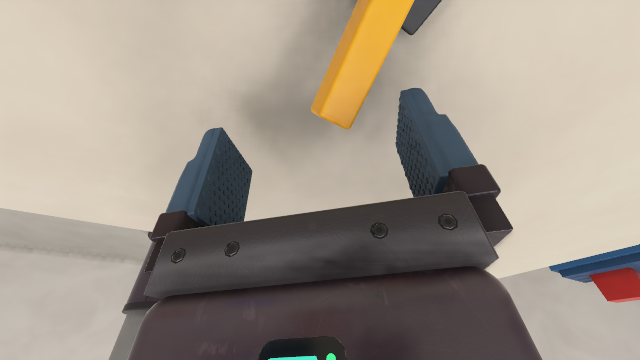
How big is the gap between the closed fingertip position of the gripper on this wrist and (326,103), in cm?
4.0

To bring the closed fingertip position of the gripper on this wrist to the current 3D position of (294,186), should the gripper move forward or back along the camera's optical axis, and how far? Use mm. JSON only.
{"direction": "forward", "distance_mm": 97}

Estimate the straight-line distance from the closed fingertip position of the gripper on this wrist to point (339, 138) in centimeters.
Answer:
5.3

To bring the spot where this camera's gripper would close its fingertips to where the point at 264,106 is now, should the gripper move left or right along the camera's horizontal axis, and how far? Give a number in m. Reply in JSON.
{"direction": "left", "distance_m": 0.034}

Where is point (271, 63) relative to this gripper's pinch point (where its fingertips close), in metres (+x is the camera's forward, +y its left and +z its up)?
(0.001, 0.025, 0.042)

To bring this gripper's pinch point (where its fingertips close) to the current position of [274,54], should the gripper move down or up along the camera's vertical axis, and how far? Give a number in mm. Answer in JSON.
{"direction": "up", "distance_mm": 45}

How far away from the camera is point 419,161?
95 mm

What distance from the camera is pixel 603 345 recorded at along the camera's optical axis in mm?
2130

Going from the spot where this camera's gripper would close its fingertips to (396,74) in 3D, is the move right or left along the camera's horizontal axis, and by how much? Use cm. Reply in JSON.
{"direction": "right", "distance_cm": 4.9}

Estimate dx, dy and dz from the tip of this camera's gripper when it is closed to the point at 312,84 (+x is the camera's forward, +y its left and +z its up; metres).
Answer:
(0.012, 0.002, 0.035)

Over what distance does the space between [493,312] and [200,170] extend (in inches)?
4.31

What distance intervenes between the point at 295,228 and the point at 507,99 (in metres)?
0.176

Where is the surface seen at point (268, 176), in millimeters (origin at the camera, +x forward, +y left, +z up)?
(211, 48, 3)

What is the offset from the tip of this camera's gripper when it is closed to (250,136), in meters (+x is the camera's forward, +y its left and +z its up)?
(0.043, 0.049, 0.008)

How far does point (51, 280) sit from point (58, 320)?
0.373 m

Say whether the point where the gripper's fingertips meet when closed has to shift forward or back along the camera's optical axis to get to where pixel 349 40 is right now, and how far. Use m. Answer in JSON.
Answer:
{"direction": "back", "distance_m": 0.043}

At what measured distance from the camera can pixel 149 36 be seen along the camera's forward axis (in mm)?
117

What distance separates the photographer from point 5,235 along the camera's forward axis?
194.1 cm

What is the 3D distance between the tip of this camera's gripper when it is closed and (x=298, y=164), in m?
0.073

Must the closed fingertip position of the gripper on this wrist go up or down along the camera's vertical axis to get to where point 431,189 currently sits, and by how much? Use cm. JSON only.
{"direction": "down", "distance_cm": 2.8}
